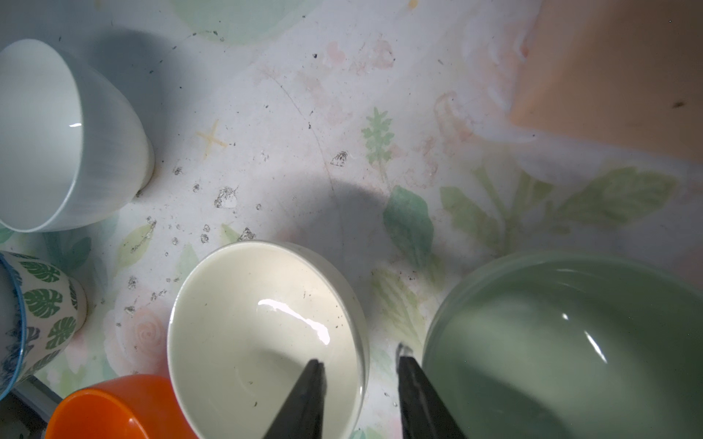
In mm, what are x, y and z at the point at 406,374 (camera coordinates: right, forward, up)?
(18, 84, -47)

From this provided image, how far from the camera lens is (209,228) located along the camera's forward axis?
0.684ft

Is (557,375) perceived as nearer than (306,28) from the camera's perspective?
Yes

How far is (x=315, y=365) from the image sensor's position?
3.52 inches

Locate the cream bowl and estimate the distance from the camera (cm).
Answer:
(262, 338), 18.7 cm

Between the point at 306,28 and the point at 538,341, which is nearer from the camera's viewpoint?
the point at 538,341

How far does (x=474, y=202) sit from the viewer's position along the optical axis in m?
0.159

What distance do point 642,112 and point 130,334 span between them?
384mm

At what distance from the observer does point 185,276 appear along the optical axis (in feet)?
0.706

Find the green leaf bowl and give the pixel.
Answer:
[41,304]

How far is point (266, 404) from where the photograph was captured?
16.5 centimetres

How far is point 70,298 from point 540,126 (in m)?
0.387

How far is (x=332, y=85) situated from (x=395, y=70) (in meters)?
0.046

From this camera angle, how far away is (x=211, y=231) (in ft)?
0.683

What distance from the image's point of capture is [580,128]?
13.3 cm

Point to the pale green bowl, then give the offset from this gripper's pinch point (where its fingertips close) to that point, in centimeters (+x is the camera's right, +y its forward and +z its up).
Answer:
(570, 342), offset (11.9, 4.0, -0.9)

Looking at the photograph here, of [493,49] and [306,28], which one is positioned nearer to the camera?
[493,49]

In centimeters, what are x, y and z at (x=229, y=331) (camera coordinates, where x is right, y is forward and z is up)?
(-8.3, 16.5, -6.6)

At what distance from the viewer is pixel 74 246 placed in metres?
0.248

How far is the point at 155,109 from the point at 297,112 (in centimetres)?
14.0
